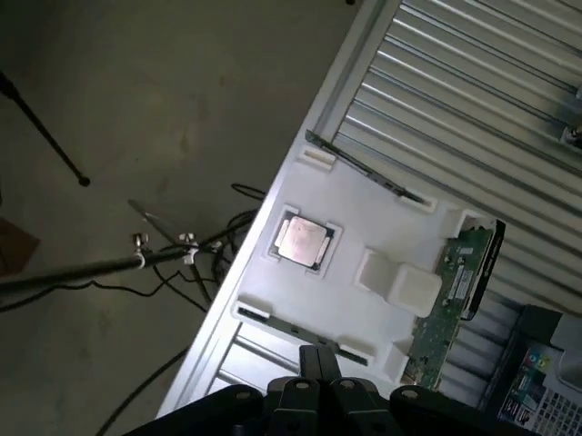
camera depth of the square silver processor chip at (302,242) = 35.6 centimetres
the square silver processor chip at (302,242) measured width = 5.1 centimetres
